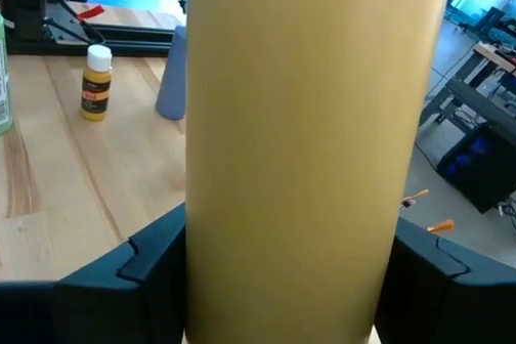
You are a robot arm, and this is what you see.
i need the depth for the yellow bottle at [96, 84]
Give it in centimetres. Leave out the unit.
41.5
